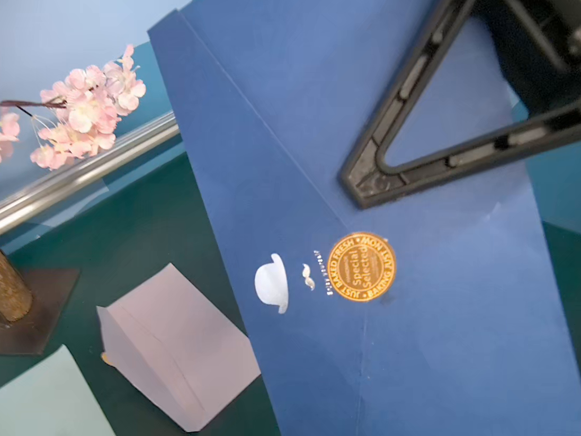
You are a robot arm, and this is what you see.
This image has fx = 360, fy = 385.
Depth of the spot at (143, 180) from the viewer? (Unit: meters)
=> It's 0.639m away.
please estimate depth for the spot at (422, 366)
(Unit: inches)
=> The camera is 5.2in from the spot at (422, 366).
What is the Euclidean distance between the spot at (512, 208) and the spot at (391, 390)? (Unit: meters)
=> Around 0.071m, point to point.
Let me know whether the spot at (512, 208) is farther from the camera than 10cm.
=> Yes.
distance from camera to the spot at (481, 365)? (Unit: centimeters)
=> Depth: 13.1cm.
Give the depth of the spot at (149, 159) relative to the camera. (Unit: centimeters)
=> 64.7cm.
